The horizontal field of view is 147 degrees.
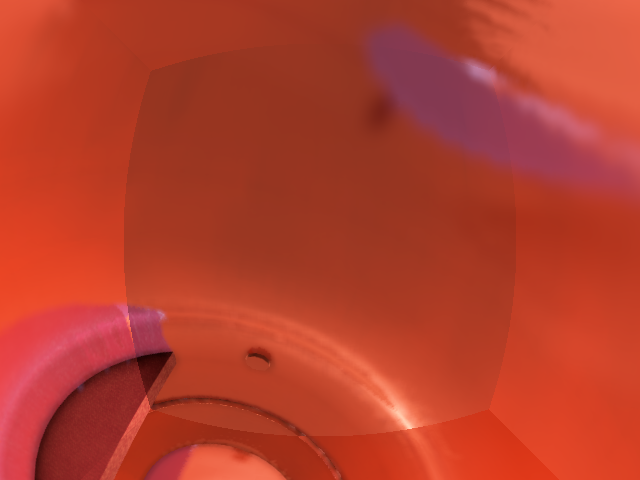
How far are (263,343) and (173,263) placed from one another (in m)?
0.31

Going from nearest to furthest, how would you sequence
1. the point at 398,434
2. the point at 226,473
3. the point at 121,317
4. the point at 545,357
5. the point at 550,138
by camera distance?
the point at 550,138 → the point at 545,357 → the point at 121,317 → the point at 398,434 → the point at 226,473

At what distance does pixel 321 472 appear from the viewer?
0.54m

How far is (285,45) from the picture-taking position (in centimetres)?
10.2

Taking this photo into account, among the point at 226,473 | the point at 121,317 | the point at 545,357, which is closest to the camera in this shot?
the point at 545,357

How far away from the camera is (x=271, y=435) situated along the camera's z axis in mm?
646

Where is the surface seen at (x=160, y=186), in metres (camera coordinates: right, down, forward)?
(-0.142, -0.048, 0.188)

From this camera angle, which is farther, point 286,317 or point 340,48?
point 286,317

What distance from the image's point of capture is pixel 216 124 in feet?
0.49

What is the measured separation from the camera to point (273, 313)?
37.4 centimetres

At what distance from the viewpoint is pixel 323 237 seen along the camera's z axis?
0.809 ft

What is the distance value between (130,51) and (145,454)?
3.281ft

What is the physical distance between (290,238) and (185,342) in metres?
0.42

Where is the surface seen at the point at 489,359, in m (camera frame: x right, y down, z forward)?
(0.136, 0.096, 0.152)

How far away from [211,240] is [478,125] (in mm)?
271

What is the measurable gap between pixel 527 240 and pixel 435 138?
0.07 m

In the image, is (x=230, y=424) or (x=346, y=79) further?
(x=230, y=424)

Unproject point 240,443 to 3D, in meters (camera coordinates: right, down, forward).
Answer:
(-0.291, 0.746, 0.671)

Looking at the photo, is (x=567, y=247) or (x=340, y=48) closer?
(x=567, y=247)

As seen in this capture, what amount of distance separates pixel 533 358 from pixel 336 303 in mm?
232

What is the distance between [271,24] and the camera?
9.0 centimetres

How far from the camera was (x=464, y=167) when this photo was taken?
0.367 ft

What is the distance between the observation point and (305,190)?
20.9 cm
